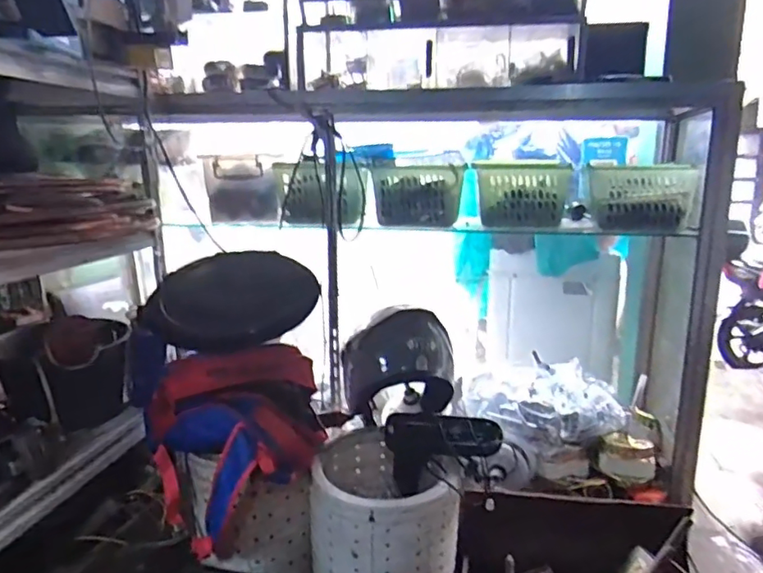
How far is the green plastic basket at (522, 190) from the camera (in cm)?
117.1
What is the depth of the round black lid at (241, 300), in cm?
108.0
